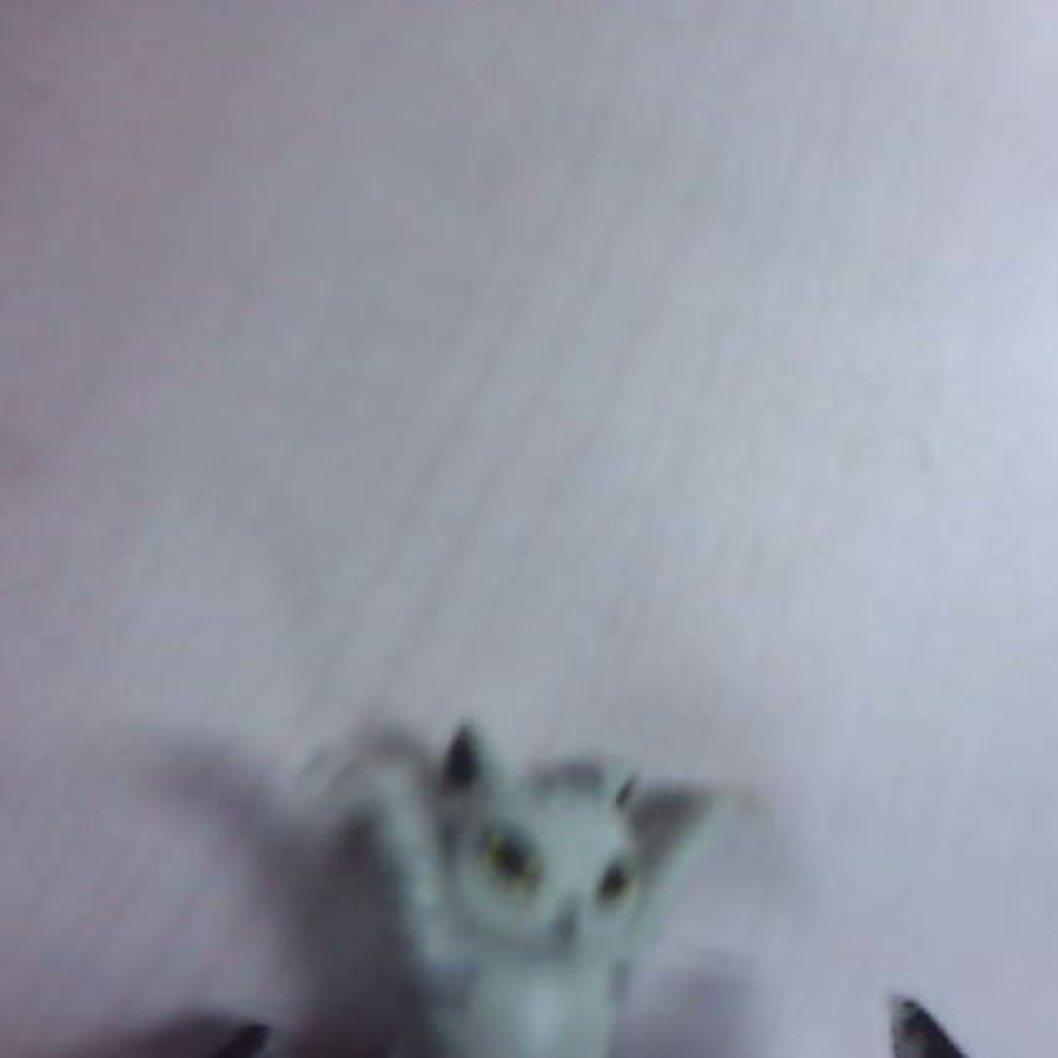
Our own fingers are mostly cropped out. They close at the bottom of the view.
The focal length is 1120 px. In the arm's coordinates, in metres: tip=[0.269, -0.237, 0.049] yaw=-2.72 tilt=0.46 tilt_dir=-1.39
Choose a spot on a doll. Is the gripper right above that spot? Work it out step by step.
Doll: at (515, 957)
Where the gripper would land: (584, 1018)
Error right in the picture ≈ -0.006 m
Error up in the picture ≈ 0.006 m
Picture right, in the arm's axes = (cos(yaw), sin(yaw)) = (cos(-2.72), sin(-2.72)) = (-0.912, -0.409)
Picture up, in the arm's axes = (-sin(yaw), cos(yaw)) = (0.409, -0.912)
Move = error right × picture right + error up × picture up = -0.006 × (-0.912, -0.409) + 0.006 × (0.409, -0.912) = (0.008, -0.003) m
New position = tip + move = (0.269, -0.237) + (0.008, -0.003) = (0.277, -0.240) m
Distance to move = √(0.008² + (-0.003)²) = 0.009 m
Lined up (within 0.02 m)? 0.009 < 0.02, so yes
